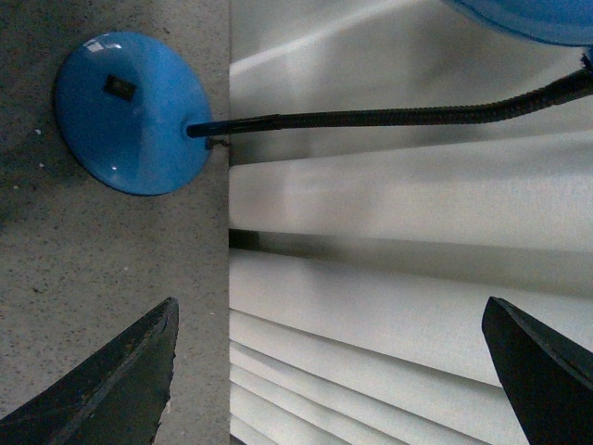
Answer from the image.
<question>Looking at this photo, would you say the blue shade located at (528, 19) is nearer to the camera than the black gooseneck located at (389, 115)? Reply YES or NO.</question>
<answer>YES</answer>
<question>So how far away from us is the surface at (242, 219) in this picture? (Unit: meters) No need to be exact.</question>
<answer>Approximately 0.41 meters</answer>
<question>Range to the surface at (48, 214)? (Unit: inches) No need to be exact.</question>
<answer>Approximately 11 inches</answer>
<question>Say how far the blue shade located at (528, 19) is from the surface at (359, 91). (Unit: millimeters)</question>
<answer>Approximately 215 millimeters</answer>
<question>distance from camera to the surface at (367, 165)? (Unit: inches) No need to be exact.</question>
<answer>Approximately 12 inches</answer>
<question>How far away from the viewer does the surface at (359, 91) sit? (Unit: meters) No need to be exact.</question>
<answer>Approximately 0.32 meters</answer>
